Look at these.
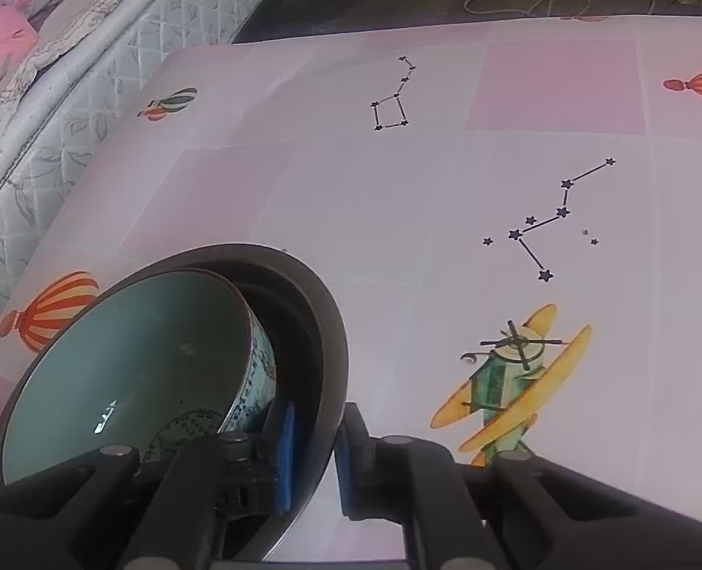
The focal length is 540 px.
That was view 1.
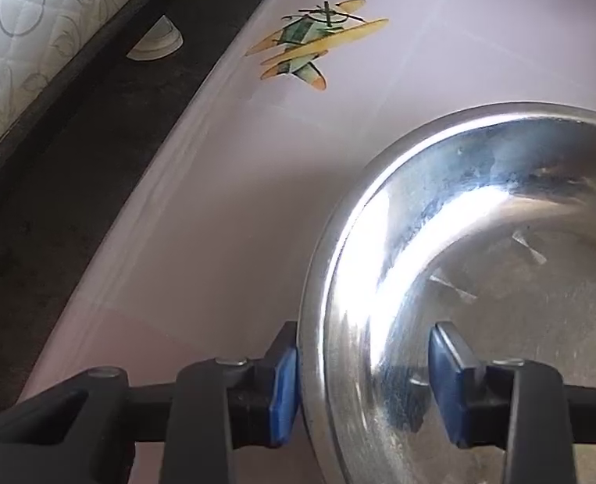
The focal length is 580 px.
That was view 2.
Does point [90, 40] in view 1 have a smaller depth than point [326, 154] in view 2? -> no
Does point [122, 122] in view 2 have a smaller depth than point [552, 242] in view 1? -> no
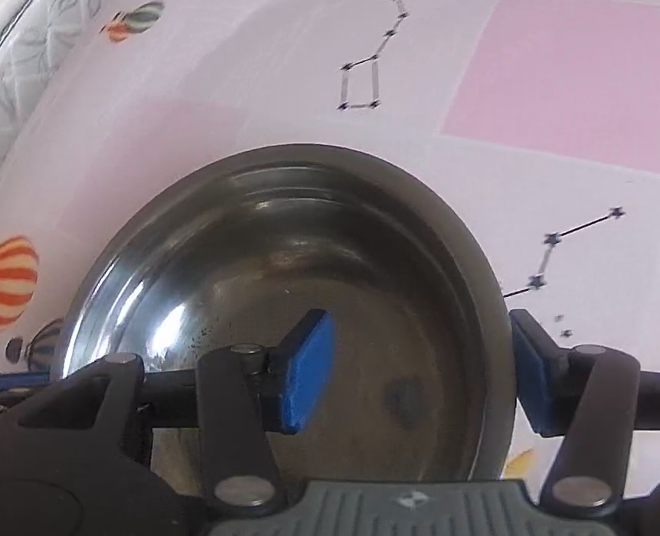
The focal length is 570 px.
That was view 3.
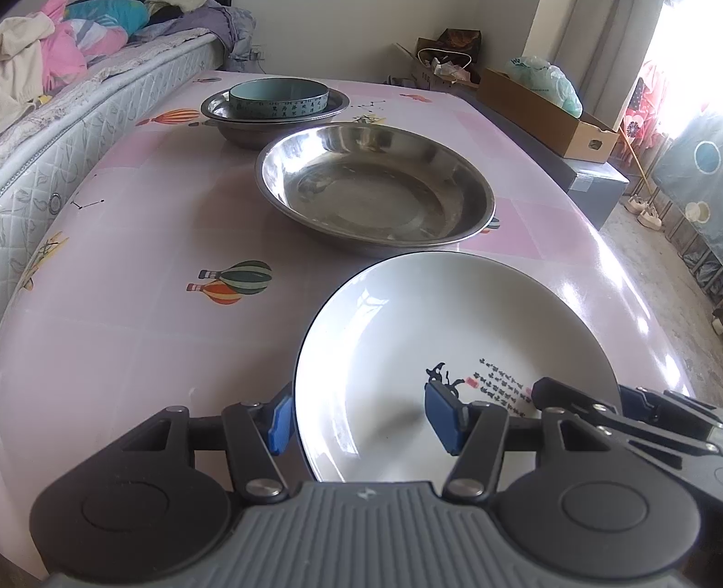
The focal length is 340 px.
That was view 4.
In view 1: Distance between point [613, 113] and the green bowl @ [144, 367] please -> 25.6 centimetres
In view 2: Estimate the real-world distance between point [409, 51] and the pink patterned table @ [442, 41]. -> 2.1 centimetres
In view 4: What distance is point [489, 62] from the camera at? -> 130.6 centimetres
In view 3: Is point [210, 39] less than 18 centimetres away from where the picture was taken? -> no
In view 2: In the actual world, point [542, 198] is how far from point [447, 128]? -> 5.0 centimetres
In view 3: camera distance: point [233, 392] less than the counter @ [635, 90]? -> yes
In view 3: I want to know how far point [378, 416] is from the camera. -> 15.9 centimetres
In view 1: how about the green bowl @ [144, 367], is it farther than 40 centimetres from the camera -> no
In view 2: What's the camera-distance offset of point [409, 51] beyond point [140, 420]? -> 16.3 centimetres
